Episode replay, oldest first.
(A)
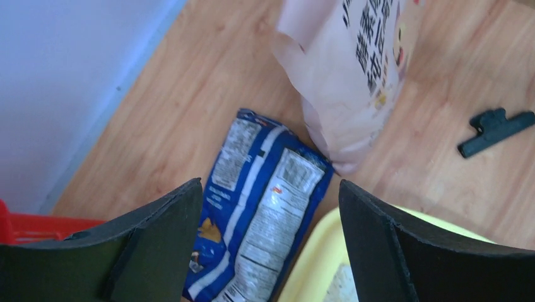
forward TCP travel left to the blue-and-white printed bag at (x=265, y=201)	8.5 cm
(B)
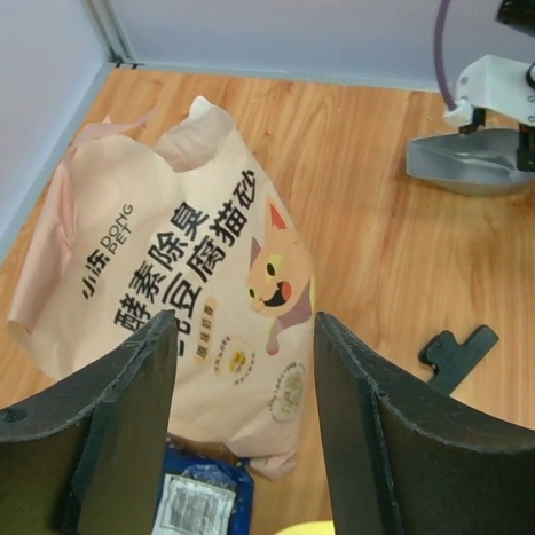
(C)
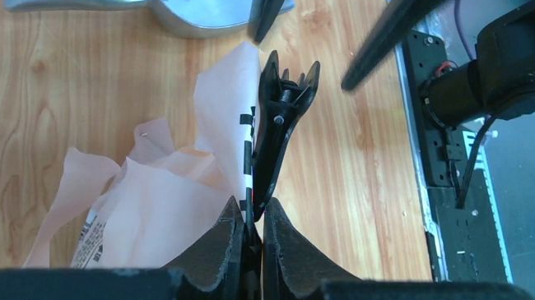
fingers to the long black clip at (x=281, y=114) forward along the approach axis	2.2 cm
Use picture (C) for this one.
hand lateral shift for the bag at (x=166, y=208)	left by 3.7 cm
